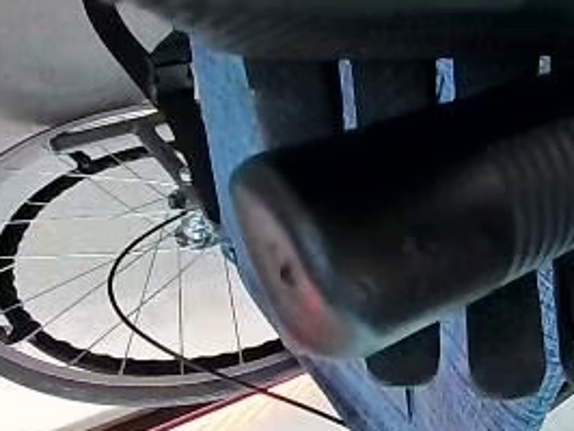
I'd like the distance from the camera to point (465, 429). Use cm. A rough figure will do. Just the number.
23

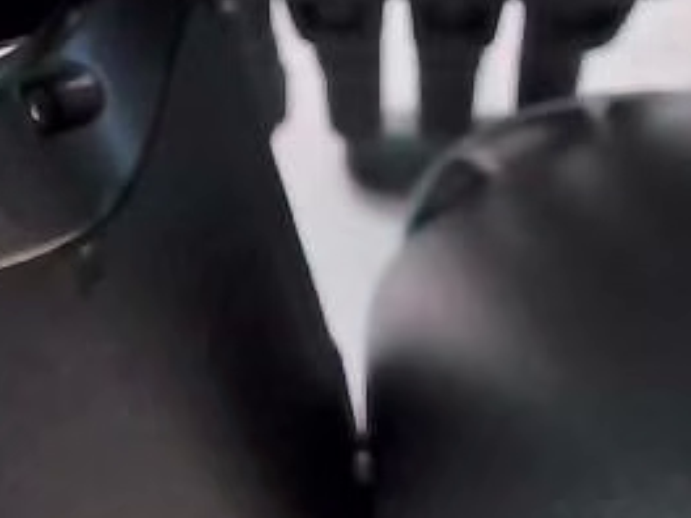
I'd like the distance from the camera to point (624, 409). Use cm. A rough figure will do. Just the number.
7

